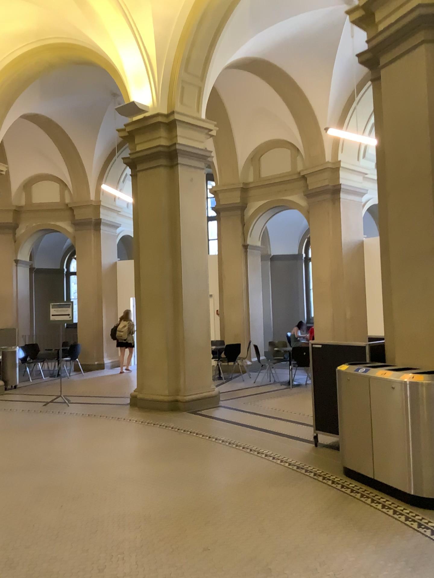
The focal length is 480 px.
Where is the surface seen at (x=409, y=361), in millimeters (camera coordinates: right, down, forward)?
(1803, 734, 4504)

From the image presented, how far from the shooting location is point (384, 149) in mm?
4707

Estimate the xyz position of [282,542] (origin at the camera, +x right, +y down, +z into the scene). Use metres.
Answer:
(0.44, 1.72, 3.19)

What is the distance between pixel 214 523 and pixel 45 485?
1712mm

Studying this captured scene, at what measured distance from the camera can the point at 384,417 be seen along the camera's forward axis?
390 cm

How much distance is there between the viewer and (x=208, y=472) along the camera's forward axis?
4.57m

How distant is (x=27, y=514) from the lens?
371cm

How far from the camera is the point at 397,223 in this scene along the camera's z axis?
464cm

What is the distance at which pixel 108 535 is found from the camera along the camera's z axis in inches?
133

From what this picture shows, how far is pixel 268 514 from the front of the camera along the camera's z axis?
11.8ft

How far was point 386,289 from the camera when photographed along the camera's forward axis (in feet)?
15.7

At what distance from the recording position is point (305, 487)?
4.09 metres

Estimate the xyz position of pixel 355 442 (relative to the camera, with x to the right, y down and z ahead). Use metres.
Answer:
(1.21, 1.40, 4.21)

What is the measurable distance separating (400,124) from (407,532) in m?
3.49
